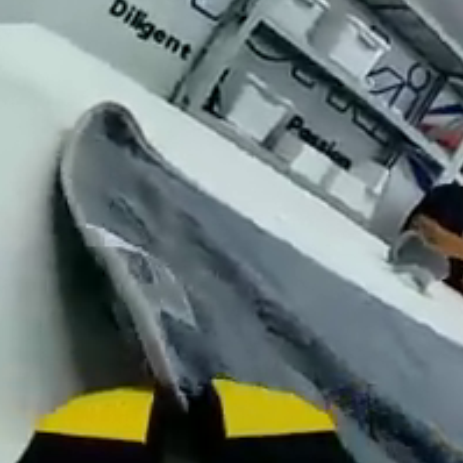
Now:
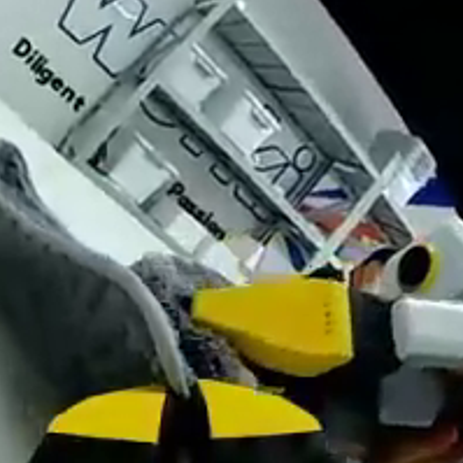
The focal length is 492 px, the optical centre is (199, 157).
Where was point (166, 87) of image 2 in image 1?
[269, 22]
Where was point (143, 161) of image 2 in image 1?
[258, 100]
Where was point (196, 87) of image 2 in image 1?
[299, 18]
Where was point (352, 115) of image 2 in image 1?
[459, 27]
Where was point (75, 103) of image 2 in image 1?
[181, 52]
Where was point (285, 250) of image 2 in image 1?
[410, 171]
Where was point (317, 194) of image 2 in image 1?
[436, 111]
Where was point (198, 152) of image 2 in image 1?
[312, 83]
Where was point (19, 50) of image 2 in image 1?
[116, 9]
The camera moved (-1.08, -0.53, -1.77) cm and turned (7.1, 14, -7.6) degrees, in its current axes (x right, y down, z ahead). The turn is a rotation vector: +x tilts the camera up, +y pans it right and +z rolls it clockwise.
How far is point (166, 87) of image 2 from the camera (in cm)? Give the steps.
In image 1: (269, 22)
Lens distortion: too large to triangulate
Depth: about 230.8 cm
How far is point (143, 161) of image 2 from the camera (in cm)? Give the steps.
In image 1: (258, 100)
Lens distortion: small
With the camera's turn undone = (258, 100) rotated by (-7.1, -14, 7.6) degrees = (140, 162)
Parallax in x = 140 - 143 = -3 px, too small to triangulate
Depth: about 251.2 cm
